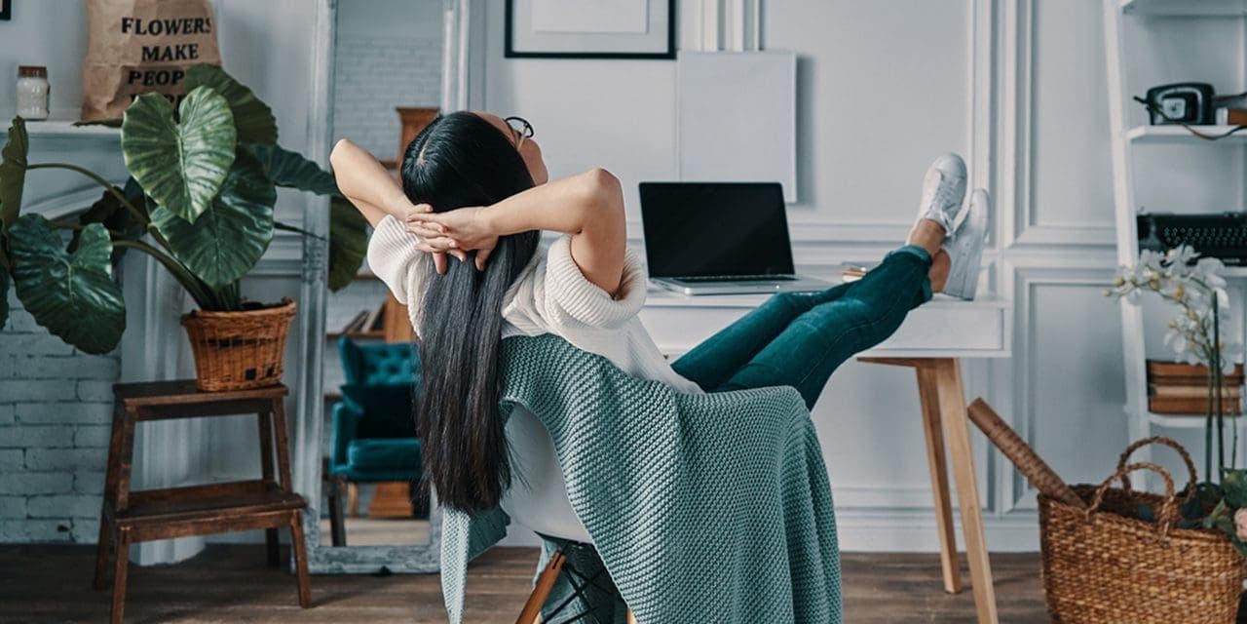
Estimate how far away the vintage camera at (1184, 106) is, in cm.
283.2
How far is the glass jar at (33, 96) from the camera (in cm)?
281.4
